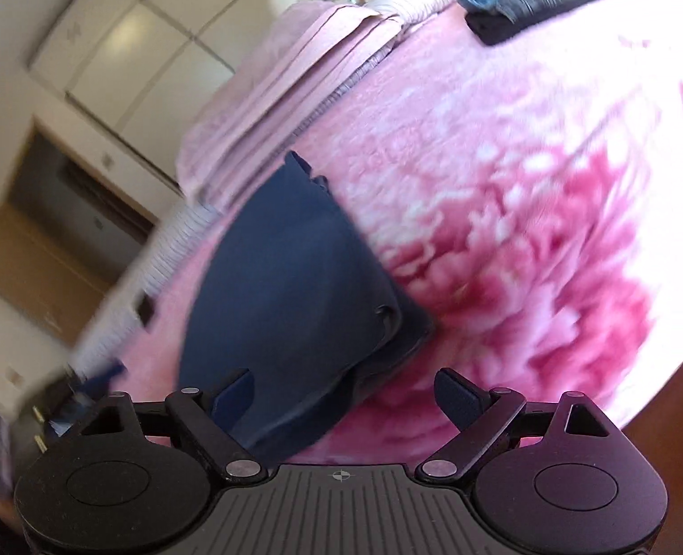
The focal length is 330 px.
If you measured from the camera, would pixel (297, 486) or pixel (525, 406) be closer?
Pixel (297, 486) is in front.
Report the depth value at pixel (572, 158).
Looks like 142 millimetres.
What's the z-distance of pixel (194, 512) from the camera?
It's roughly 42 millimetres from the lens.
